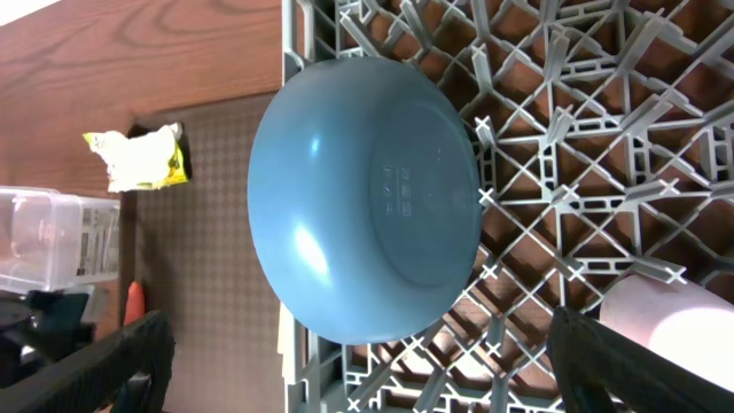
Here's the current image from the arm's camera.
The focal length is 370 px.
What is the Euclidean distance between the spot at pixel (461, 366) and the blue plate at (367, 196) (cm)? Round it. Write numbers in words.
twenty-four centimetres

Out of the spot at pixel (325, 332) and the spot at pixel (146, 281), which is closer in?
the spot at pixel (325, 332)

Depth-wise, the spot at pixel (429, 226) or the blue plate at (367, 196): which comes first?
the blue plate at (367, 196)

Could you figure out which of the spot at pixel (77, 304) and the spot at pixel (212, 342) is farther away?
the spot at pixel (212, 342)

Does the spot at pixel (101, 349) sit beyond the 9 centimetres mark from the camera? Answer yes or no.
no

Please tell me the depth of the spot at pixel (461, 366) as seen from the camera. Use cm. Round it. Write numbers in words.
thirty-five centimetres

